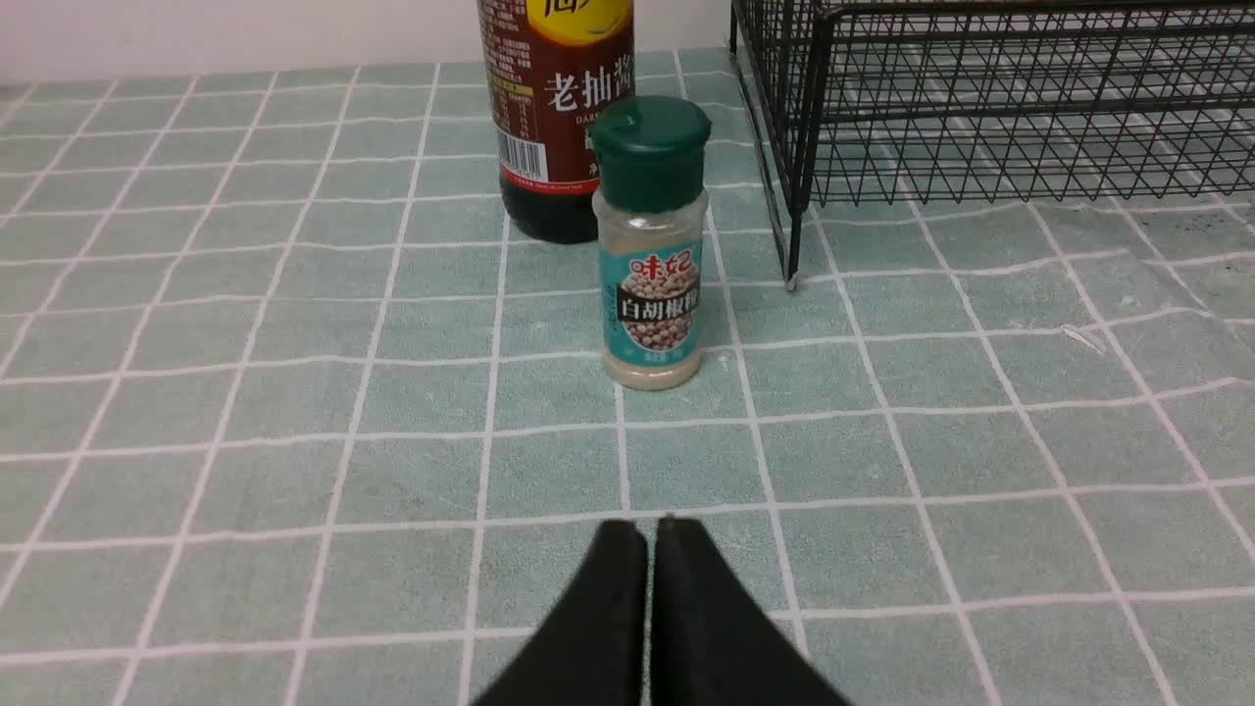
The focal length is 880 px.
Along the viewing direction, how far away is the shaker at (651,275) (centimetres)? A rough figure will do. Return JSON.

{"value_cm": 29}

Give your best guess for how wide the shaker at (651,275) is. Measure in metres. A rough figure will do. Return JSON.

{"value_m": 0.03}

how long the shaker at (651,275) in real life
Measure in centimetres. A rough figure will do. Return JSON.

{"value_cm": 10}

